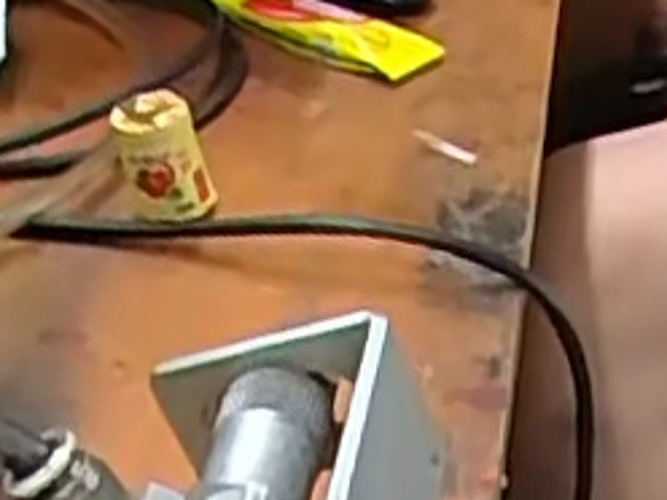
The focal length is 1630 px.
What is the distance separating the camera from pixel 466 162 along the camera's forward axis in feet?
1.872

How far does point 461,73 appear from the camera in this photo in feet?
2.080

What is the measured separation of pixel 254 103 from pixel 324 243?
0.408 feet

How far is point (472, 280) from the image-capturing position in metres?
0.500

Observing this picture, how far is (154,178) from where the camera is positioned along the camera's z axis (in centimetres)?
52.7

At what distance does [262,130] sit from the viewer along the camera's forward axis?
0.602m

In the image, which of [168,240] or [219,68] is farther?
[219,68]

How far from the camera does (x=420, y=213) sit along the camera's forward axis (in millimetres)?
551

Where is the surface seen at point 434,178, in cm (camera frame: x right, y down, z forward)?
(3.5, -2.5, 56.3)

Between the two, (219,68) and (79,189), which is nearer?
(79,189)

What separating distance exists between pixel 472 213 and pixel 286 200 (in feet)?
0.240

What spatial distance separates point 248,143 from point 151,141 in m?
0.081

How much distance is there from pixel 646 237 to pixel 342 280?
10.19 inches

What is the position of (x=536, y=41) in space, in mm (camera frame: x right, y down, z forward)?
(81, -84, 656)

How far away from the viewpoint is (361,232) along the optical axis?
1.648 feet

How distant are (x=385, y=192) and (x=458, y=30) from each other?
5.43 inches

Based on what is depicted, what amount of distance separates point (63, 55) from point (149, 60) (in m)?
0.045

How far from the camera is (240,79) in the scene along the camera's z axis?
0.627 meters

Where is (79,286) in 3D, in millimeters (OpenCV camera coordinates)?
(-78, 11, 500)

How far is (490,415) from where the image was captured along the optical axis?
0.444 m
